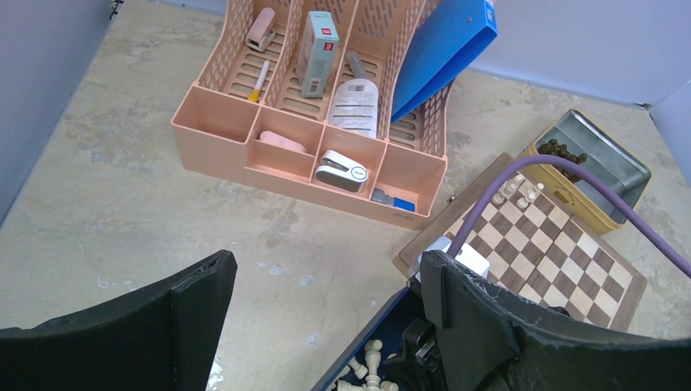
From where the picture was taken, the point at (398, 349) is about 40.5 centimeters away.
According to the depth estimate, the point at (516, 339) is 7.1 centimeters from the camera.
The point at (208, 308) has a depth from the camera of 11.7 centimeters.
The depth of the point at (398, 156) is 45.4 centimeters.
